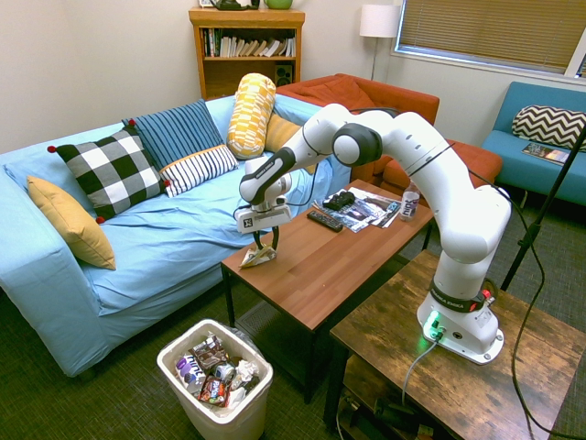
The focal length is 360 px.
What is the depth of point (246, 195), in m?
1.11
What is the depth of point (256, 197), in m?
1.10
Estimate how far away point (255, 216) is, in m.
1.27
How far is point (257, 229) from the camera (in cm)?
128.9
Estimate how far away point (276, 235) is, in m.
1.33
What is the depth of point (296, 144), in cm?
99.1
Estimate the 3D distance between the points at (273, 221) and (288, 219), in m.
0.06
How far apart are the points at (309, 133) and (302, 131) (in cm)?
2.8
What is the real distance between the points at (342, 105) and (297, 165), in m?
0.20
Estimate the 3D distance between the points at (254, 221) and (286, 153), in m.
0.35
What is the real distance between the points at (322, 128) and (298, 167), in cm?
13.7
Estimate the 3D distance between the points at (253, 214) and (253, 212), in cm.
1.0
